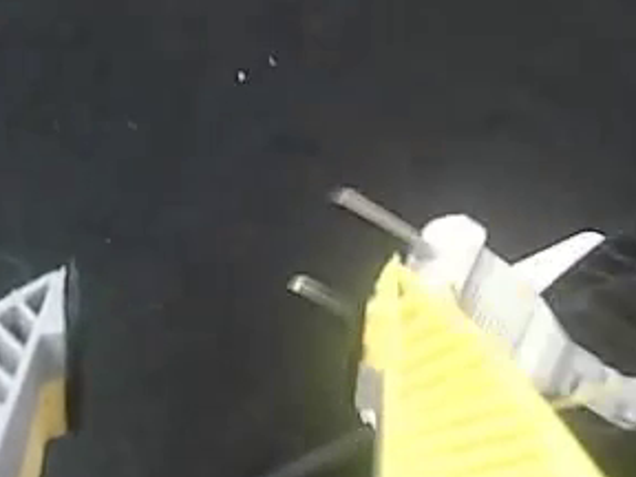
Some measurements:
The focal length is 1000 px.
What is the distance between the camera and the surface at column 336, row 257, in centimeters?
22.3 centimeters
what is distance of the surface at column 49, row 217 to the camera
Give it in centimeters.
22.0 centimeters
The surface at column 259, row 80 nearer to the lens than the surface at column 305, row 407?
no
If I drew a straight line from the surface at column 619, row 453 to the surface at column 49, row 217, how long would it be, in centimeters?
13.4 centimeters
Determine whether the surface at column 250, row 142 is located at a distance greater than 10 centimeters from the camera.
yes
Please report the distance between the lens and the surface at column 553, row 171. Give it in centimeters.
24.3 centimeters
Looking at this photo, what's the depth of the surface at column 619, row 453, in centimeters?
13.0 centimeters
